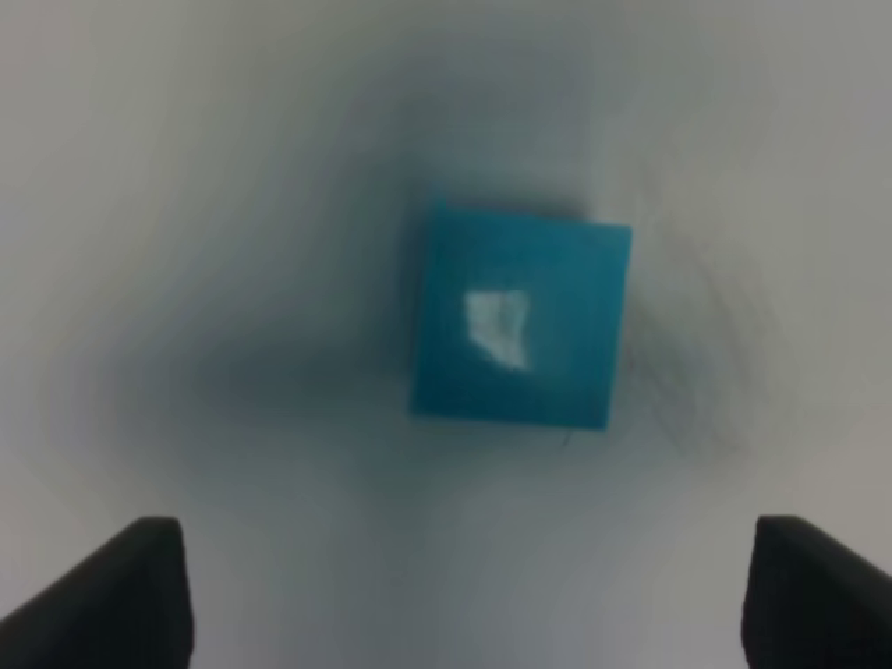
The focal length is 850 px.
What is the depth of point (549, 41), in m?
0.213
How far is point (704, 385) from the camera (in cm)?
22.3
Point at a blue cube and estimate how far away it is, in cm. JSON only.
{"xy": [521, 319], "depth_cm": 18.2}
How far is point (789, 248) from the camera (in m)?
0.220
